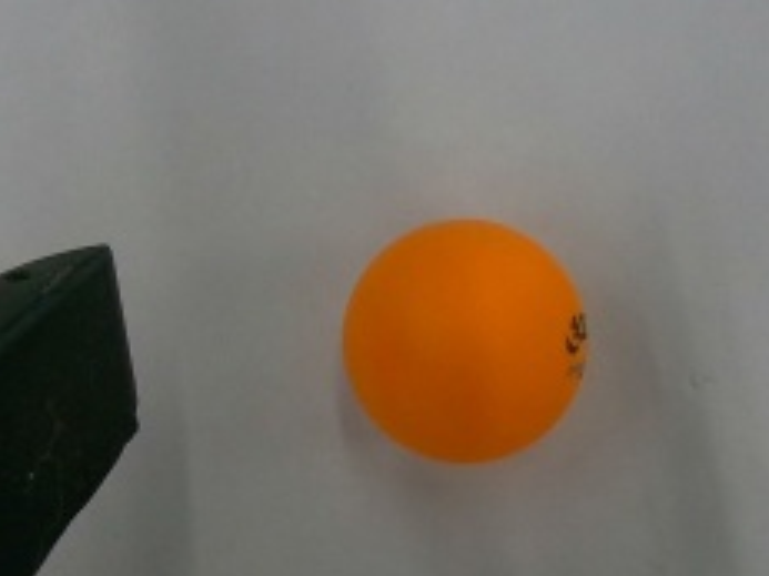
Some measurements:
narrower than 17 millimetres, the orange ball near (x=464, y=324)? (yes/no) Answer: No
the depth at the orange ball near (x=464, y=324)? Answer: Roughly 10.3 centimetres
